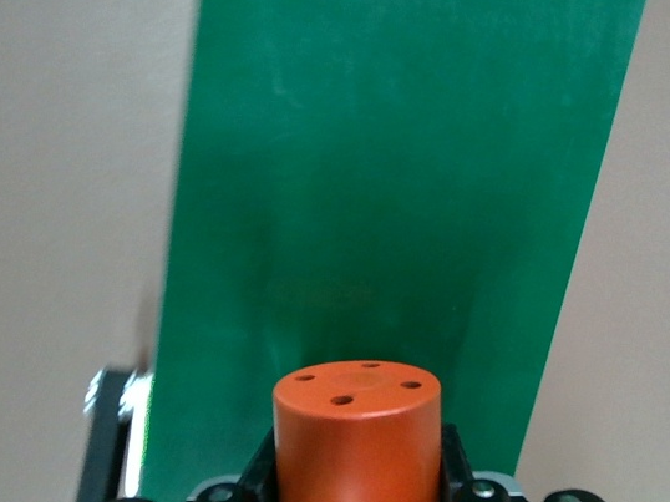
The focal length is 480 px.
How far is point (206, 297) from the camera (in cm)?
16.4
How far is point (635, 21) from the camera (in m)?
0.171
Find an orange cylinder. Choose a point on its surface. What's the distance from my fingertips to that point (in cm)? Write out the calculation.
Where the fingertips would meet: pixel (364, 449), depth ≈ 16.4 cm
Orange cylinder: pixel (356, 422), depth ≈ 10.8 cm
Forward = object depth - fingertip depth = 10.8 - 16.4 = -5.6 cm
Right of the fingertips ≈ 0.2 cm
Down from the fingertips ≈ -2.7 cm
Straight-line distance = sqrt(forward^2 + right^2 + down^2) = sqrt((-5.6)^2 + 0.2^2 + (-2.7)^2) = 6.2 cm
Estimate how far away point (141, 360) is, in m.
0.232
